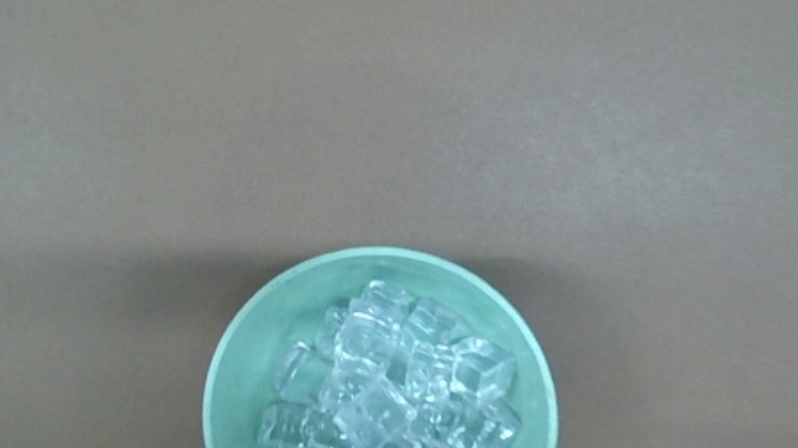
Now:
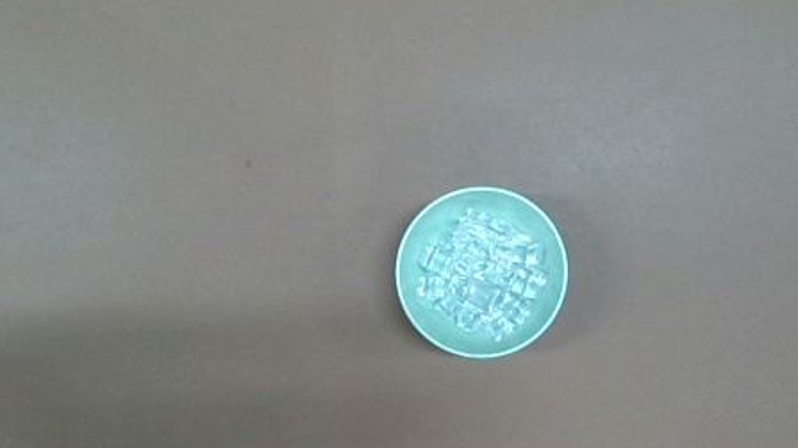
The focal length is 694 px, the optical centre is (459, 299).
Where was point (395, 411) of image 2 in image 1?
out of view
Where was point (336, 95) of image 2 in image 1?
[138, 39]
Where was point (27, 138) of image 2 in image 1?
out of view
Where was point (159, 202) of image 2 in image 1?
out of view
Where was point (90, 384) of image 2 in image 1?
out of view
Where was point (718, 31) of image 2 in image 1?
out of view
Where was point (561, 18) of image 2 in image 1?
out of view
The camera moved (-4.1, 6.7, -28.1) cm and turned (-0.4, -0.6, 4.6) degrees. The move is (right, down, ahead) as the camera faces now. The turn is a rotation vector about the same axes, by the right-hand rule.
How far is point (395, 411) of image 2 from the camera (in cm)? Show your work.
In image 1: out of view, so can't triangulate
Depth by eye ≈ 61.1 cm
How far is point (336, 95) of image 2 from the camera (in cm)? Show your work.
In image 1: (138, 39)
Lens distortion: small
With the camera's turn undone = (138, 39) rotated by (0.4, 0.6, -4.6) degrees = (126, 61)
Disparity in x = 126 - 336 = -210 px
Pixels from centre = 126 - 459 = -333 px
Depth = (focal length × move right - pixels from centre × move ahead) / disparity = (694 × (-4.1) - (-333) × (-28.1)) / (-210) = (-2845.4 - 9357.3) / (-210) = -12202.7 / (-210) = 58.1 cm
